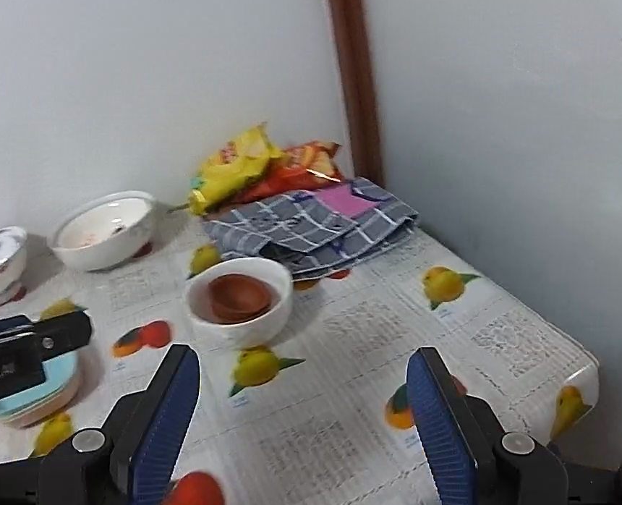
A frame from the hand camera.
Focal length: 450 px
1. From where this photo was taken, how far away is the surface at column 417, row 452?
13.9 inches.
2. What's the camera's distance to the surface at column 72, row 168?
28.8 inches.
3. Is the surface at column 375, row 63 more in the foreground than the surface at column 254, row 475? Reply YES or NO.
NO.
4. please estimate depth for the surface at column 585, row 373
15.2 inches.
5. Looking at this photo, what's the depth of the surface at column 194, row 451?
15.0 inches.
